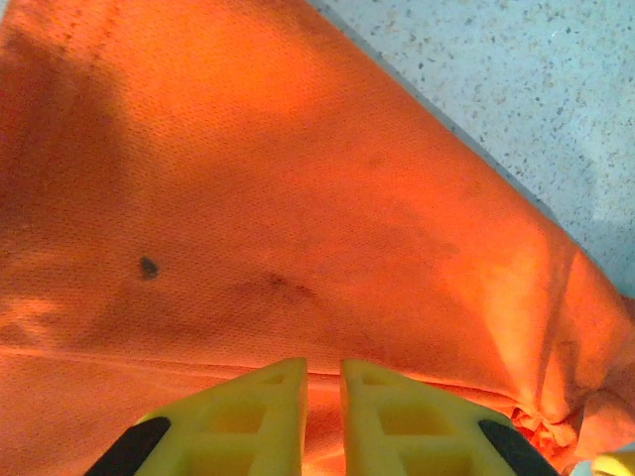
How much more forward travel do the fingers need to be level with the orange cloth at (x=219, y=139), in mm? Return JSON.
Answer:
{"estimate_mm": 56}
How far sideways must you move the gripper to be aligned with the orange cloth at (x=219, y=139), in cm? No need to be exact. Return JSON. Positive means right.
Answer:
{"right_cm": -3}
